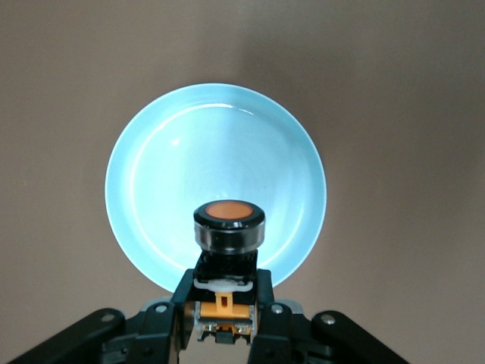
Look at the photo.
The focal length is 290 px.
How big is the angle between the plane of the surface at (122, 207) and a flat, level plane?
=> ~32°.
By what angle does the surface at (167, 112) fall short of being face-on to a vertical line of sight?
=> ~31°.
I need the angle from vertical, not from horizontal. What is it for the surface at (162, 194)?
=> ~89°.
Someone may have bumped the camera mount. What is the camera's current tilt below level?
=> ~82°.
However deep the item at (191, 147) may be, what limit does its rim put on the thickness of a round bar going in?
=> ~17 cm.
